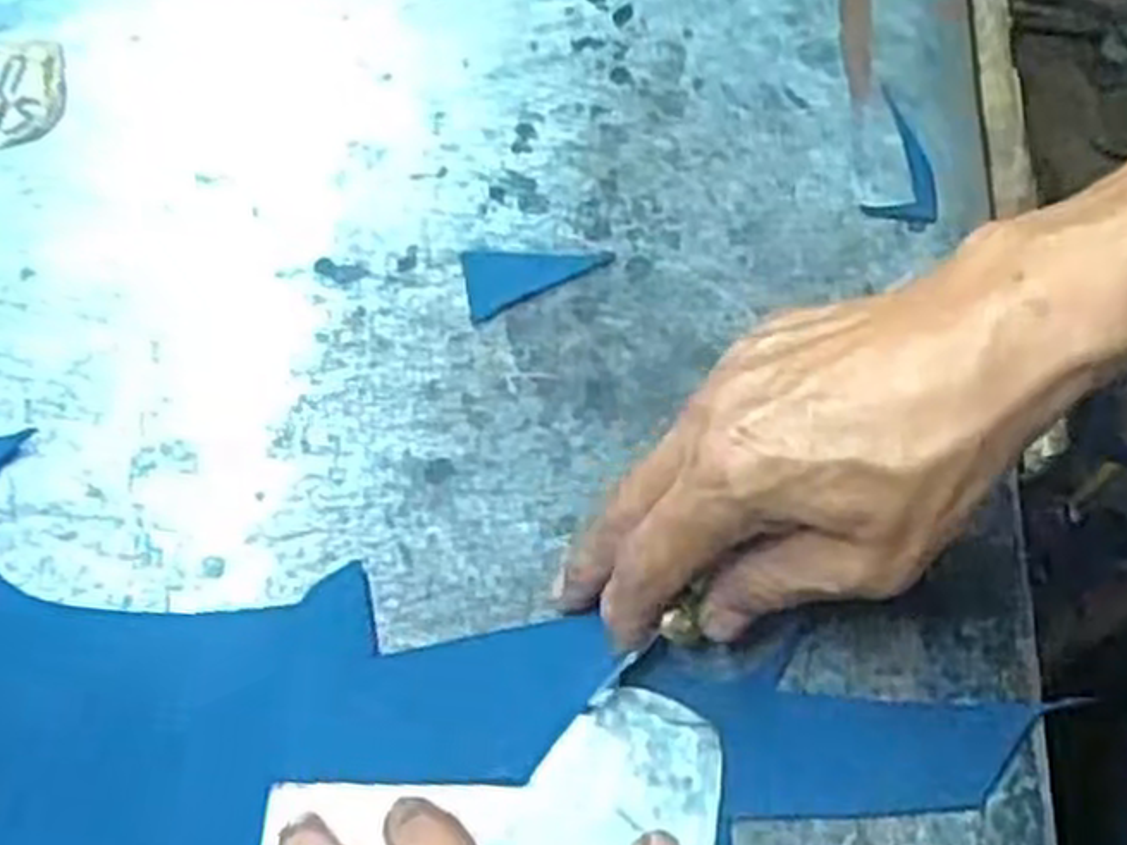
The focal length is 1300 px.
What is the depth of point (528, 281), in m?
0.486
